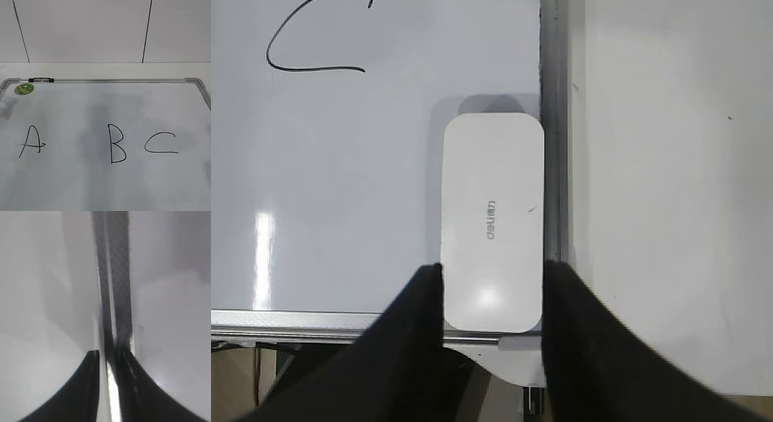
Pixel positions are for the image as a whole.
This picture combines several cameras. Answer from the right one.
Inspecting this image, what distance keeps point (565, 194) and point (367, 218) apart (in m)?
0.14

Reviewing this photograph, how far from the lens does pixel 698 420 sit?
0.06 m

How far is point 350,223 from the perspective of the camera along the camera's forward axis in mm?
327

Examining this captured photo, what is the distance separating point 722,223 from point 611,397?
0.906ft

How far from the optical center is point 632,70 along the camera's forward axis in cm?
31.4

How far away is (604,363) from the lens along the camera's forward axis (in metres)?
0.08

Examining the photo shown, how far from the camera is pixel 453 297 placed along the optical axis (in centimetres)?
28.7

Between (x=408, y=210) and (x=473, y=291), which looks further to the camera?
(x=408, y=210)

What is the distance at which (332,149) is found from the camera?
12.94 inches

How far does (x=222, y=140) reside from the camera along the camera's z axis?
33.9 cm

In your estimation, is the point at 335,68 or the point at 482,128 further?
the point at 335,68

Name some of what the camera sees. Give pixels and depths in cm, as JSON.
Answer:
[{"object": "eraser", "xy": [492, 193], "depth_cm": 28.4}]

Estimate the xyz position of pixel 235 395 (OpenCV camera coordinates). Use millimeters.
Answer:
(-623, 447, 1184)

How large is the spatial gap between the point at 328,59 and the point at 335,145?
0.195ft

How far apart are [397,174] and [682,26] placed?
0.21 meters

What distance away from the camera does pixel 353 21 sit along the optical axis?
325 millimetres

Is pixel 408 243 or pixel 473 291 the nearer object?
pixel 473 291

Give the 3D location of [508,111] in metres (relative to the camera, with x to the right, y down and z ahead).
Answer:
(0.011, -0.066, 0.314)
